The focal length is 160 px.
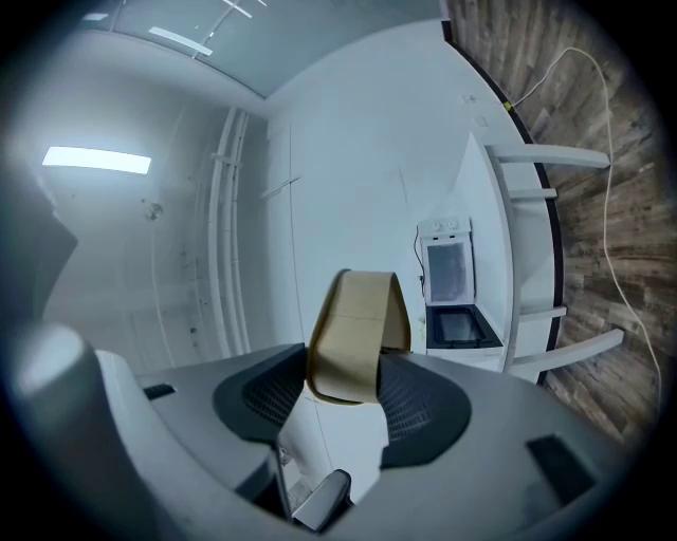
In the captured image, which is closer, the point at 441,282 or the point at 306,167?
the point at 441,282

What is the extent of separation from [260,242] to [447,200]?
2.190 m

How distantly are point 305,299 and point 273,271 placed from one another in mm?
625

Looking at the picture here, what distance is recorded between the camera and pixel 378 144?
3.844ft

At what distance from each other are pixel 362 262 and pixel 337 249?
267 millimetres

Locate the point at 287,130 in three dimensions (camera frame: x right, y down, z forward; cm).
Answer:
(-71.9, -191.5, 173.2)

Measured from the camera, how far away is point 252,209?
2182 mm

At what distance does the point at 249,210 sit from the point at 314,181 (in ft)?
4.428

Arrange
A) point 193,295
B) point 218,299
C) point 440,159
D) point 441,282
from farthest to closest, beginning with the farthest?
point 193,295, point 218,299, point 440,159, point 441,282

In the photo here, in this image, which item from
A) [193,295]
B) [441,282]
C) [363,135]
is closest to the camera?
[441,282]

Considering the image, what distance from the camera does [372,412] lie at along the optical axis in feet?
4.467

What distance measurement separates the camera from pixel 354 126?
1258 mm

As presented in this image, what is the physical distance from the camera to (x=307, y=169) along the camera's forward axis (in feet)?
5.198

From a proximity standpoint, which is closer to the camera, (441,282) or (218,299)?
(441,282)

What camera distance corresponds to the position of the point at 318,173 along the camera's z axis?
151.1 centimetres

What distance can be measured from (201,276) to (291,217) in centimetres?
157.5

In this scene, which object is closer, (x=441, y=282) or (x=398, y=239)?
(x=441, y=282)

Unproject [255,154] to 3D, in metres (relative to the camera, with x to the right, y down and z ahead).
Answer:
(-1.389, -1.900, 2.133)

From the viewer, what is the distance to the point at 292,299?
71.98 inches

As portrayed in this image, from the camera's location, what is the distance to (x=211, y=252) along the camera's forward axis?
1.487 metres

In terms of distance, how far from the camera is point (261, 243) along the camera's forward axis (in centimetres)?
207.5

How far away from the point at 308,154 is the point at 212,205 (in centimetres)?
125.2

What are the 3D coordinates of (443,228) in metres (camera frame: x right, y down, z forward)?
(0.532, -0.207, 0.718)
